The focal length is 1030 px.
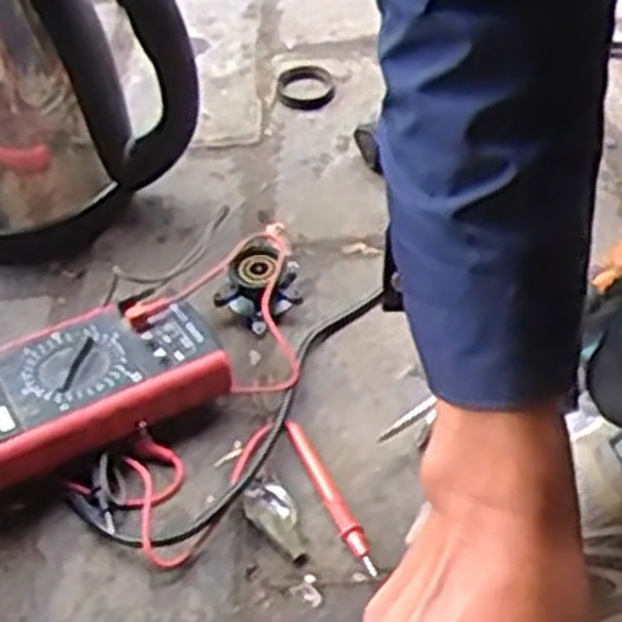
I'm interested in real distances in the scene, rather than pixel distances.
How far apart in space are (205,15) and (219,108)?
14.3cm

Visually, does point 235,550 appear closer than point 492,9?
No

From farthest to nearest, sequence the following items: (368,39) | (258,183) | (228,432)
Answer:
(368,39) → (258,183) → (228,432)

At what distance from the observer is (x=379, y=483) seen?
55.7 cm

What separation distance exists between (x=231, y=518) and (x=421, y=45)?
0.921 feet

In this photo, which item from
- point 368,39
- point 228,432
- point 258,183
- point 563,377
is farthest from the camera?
point 368,39

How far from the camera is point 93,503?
555 mm

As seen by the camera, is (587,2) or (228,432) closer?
(587,2)

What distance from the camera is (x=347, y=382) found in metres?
0.607

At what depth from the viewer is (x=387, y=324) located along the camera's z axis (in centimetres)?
63.8

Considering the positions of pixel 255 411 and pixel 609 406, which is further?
pixel 255 411

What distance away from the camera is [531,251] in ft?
1.255

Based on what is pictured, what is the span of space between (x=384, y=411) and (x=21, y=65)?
0.328m

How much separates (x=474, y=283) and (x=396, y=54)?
0.090 m

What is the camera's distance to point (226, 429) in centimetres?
58.9

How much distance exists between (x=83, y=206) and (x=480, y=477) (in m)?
0.385

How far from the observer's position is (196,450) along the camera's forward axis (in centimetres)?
57.8

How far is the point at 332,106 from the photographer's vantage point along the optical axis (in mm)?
796

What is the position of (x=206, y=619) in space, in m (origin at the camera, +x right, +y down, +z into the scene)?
(-0.051, 0.150, 0.506)

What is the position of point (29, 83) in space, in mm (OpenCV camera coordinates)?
(-190, -154, 689)

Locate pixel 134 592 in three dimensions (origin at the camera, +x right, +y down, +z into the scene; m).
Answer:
(-0.089, 0.142, 0.523)

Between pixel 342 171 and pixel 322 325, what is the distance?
158mm

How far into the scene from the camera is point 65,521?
0.561 metres
